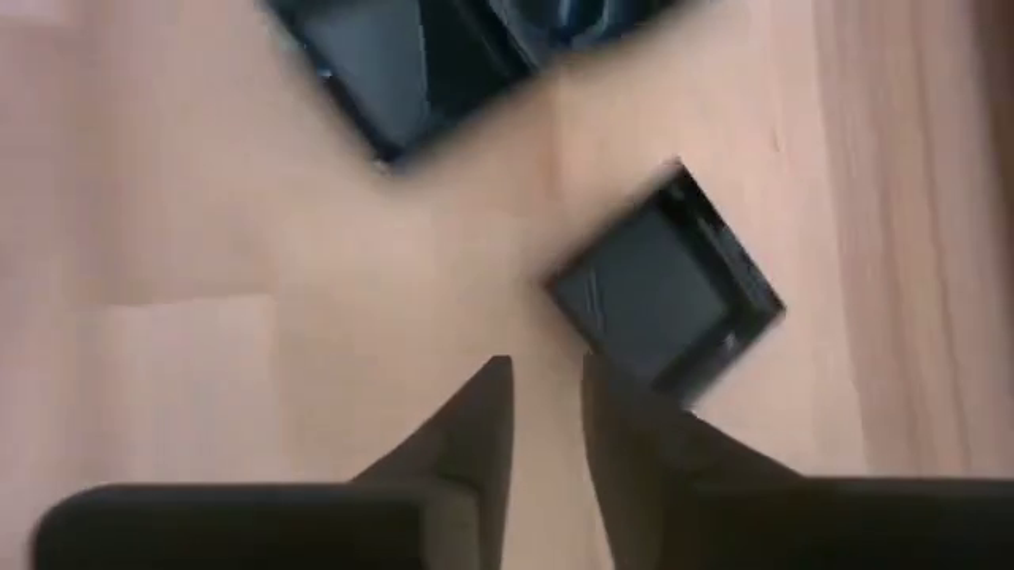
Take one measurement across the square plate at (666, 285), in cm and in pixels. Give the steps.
True span ≈ 6.0 cm
Opposite edges: (610, 225), (730, 364)
Span in pixels = √((730 − 610)² + (364 − 225)²) = 184 px
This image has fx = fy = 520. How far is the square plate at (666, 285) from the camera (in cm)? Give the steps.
Depth = focal length × true span / span in pixels = 520 × 6.0 / 184 = 17.0 cm
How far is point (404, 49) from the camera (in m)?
0.152
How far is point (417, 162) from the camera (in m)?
0.148
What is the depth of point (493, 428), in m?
0.072
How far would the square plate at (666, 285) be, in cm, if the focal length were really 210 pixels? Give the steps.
Depth = focal length × true span / span in pixels = 210 × 6.0 / 184 = 6.8 cm
